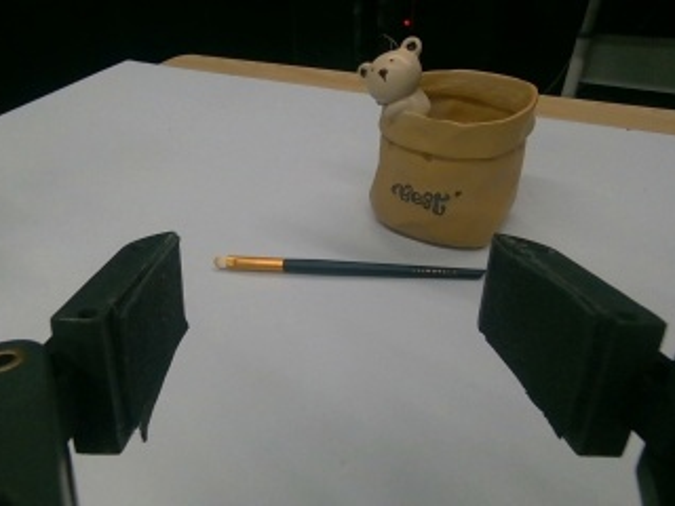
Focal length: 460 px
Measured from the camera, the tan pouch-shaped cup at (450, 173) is nine inches away.
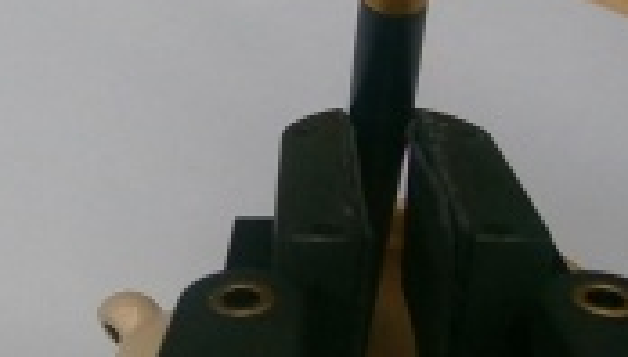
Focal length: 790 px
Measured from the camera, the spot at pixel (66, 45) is ten inches away.
